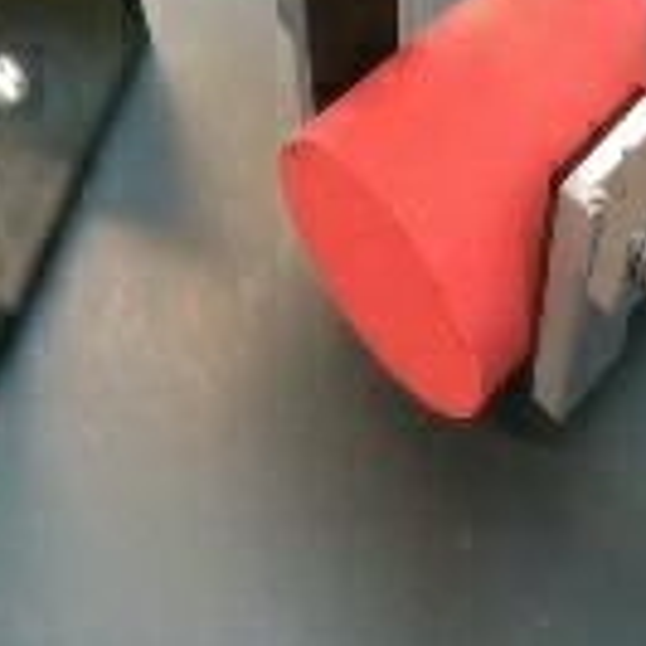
### The spot at pixel (240,400) is how far from the camera? Tell me briefly.
6.5 in.

### The spot at pixel (293,483) is how far from the camera? Tell me briefly.
6.1 in.

### The spot at pixel (17,167) is how far from the camera? Tell me briefly.
7.6 in.

